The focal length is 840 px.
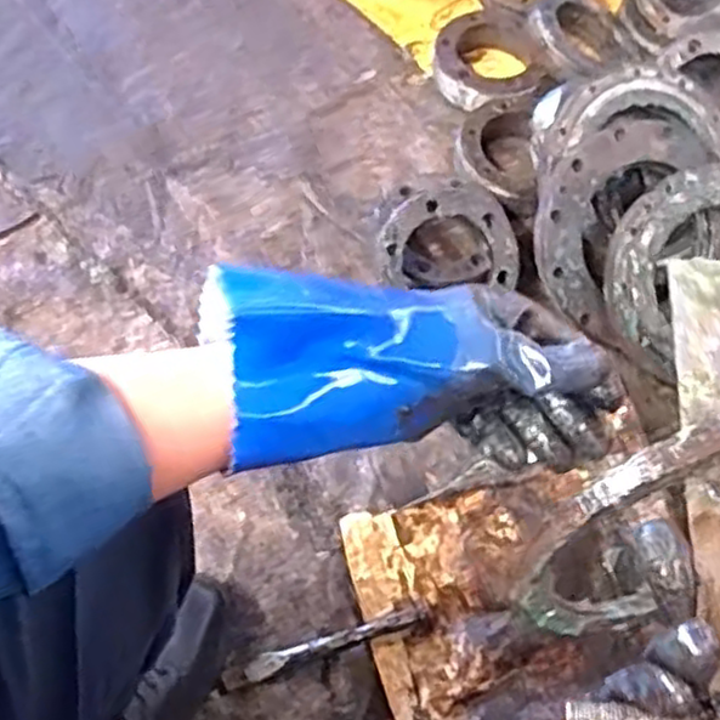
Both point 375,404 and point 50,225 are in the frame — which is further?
point 50,225

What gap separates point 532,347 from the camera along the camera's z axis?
0.43m

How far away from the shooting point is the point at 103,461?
375 mm

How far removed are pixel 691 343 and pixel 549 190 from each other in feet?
1.77

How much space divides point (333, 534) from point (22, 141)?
662 mm

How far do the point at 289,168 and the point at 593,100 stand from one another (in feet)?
1.25

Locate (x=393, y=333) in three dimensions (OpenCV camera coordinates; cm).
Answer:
(1.7, -1.2, 41.1)

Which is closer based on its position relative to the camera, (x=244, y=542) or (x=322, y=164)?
(x=244, y=542)

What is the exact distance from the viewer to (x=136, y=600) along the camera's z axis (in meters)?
0.48

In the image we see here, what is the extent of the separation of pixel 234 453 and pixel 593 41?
959 millimetres

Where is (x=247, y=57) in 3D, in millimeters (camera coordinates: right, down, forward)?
(-147, -398, 1182)

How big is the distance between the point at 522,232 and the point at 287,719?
633 mm

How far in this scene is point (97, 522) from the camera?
1.269ft

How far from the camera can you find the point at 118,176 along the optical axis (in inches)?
43.07

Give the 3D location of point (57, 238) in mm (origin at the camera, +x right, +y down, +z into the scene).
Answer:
(-359, -141, 1063)

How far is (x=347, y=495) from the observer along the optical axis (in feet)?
2.88

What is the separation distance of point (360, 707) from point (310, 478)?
24.2cm

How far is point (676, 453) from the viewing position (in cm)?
36.4

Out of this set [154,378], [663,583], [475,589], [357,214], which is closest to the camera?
[663,583]

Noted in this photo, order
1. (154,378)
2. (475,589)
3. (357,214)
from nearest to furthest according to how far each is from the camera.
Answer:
1. (154,378)
2. (475,589)
3. (357,214)

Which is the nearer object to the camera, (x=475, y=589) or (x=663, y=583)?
(x=663, y=583)

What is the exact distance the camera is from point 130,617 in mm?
473

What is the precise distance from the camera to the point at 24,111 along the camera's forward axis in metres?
1.17
